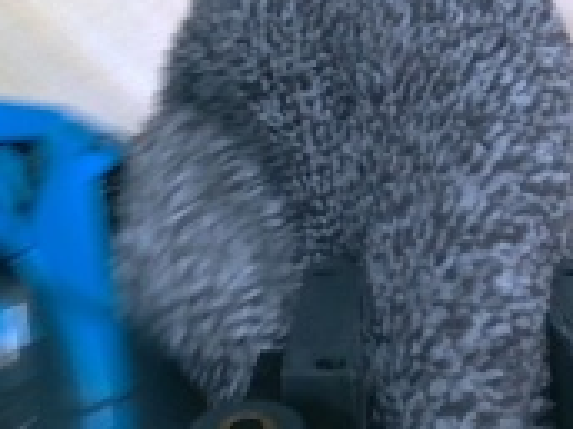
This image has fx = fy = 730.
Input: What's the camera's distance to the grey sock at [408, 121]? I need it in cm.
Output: 8.1 centimeters.
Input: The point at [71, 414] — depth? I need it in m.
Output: 0.096 meters.
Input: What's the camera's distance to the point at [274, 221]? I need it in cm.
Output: 9.3 centimeters.
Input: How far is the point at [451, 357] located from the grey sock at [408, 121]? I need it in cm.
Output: 2.9 centimeters.
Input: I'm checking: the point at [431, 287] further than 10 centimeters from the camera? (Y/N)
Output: N.
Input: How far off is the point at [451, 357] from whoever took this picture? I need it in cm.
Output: 6.5 centimeters.
